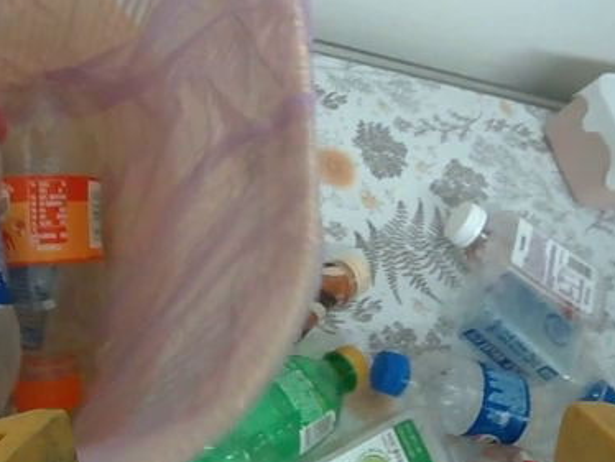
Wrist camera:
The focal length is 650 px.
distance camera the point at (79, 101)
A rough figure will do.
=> 335mm
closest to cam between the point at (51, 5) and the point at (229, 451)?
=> the point at (51, 5)
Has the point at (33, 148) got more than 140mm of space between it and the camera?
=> yes
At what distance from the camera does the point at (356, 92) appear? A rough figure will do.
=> 622mm
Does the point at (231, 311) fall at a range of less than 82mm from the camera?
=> no
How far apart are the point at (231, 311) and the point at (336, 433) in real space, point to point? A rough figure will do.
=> 286mm
